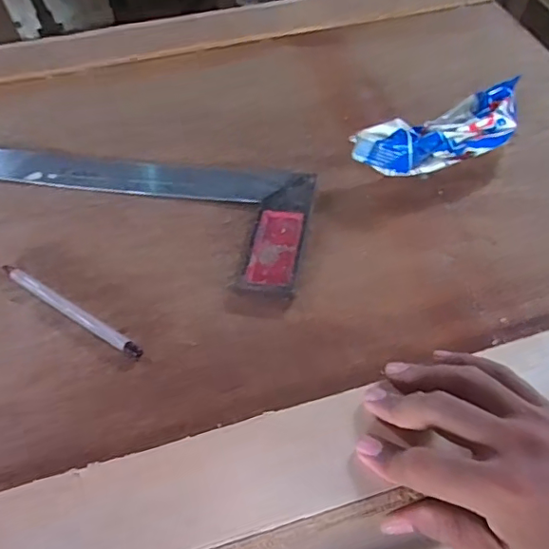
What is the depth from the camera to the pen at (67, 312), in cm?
36.9
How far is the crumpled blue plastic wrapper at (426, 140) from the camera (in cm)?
45.6
